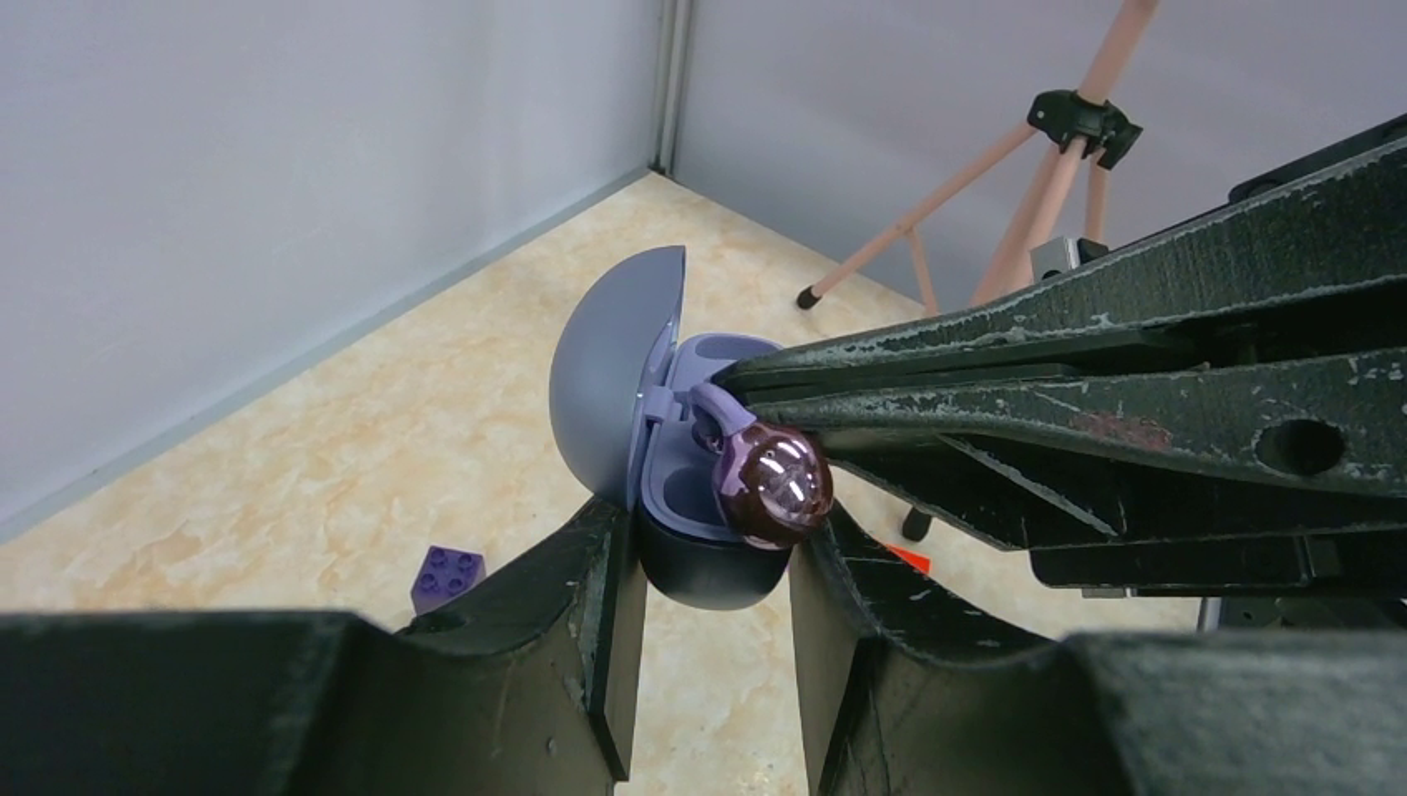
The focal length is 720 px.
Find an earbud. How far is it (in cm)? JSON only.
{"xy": [774, 488], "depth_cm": 10.4}
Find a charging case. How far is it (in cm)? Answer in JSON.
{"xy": [628, 372], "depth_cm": 11.3}
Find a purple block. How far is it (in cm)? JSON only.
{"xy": [452, 571], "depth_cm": 41.2}
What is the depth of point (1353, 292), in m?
0.093
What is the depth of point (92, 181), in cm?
43.7
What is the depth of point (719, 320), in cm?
72.2
